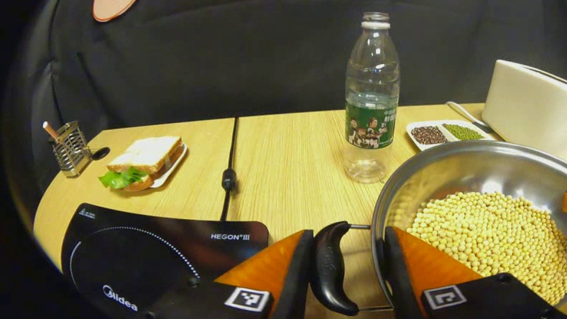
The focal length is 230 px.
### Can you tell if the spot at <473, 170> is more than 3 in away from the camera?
yes

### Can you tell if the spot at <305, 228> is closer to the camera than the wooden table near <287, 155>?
yes

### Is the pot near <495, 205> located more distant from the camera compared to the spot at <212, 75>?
no

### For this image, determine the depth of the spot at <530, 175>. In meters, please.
0.14

